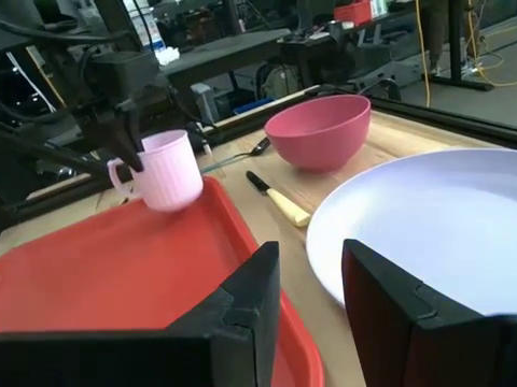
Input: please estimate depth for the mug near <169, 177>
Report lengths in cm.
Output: 45.9 centimeters
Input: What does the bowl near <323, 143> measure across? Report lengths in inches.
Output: 5.0 inches
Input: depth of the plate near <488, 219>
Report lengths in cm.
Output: 32.8 centimeters
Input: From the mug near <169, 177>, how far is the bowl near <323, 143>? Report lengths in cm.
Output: 20.5 centimeters
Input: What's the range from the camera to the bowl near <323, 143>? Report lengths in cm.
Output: 43.8 centimeters
